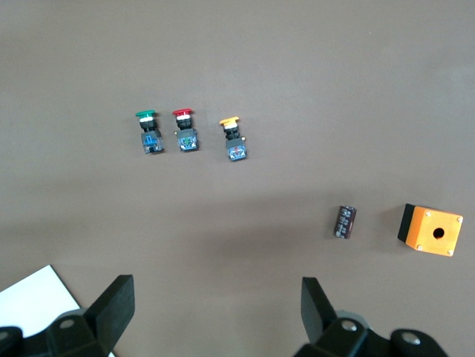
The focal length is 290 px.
How far is it, along the gripper's heading, from the fingertips to the green-capped button at <149, 133>? [inches] Answer in JSON.
Answer:
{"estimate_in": 15.7}
Which way is the green-capped button at <149, 133> from the fingertips, left or right, and how far? [inches] Answer in JSON. Count right as positive.
Answer:
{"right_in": -6.2}
